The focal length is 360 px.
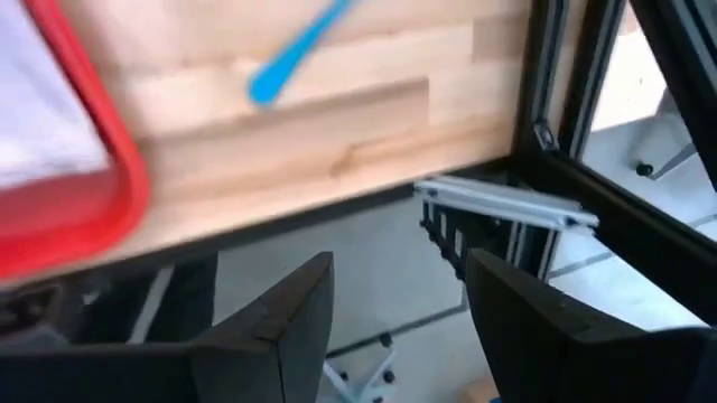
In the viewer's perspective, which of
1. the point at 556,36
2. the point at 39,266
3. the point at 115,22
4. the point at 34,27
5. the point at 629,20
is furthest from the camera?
the point at 629,20

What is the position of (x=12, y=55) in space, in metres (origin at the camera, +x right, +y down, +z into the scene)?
(-0.192, -0.079, 0.195)

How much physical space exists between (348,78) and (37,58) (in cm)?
18.5

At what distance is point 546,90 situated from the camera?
31.5 centimetres

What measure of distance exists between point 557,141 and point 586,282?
2.409 m

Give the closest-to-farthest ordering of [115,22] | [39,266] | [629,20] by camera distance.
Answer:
[115,22] → [39,266] → [629,20]

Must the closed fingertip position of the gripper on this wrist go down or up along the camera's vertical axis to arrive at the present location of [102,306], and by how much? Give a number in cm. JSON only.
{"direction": "down", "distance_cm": 6.9}

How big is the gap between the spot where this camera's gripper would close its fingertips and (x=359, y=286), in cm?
159.4

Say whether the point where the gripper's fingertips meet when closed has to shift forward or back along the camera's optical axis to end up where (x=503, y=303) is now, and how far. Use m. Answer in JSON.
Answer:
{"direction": "back", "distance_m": 0.030}

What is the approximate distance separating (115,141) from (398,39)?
0.204 m

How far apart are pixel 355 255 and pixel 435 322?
77.0 cm

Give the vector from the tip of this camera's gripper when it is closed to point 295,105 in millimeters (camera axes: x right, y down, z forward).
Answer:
(-63, -91, 163)

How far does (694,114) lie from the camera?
0.200 m

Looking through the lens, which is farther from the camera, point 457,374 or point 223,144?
point 457,374

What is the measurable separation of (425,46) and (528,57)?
3.89 inches

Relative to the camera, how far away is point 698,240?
0.227 metres

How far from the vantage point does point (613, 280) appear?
239.6cm

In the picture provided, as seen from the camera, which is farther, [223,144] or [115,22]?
[223,144]

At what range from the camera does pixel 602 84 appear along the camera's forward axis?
325 mm

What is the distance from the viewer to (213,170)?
27.9cm

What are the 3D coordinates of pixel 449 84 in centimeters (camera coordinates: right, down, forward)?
(7.1, -9.8, 30.4)

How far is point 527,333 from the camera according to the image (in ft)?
0.233

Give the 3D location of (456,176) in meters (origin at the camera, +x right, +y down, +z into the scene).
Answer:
(0.091, -0.025, 0.362)

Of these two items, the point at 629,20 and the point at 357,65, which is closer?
the point at 357,65

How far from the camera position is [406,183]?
346 millimetres

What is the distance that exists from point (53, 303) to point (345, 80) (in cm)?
27.1

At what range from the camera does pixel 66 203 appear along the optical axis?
0.254 metres
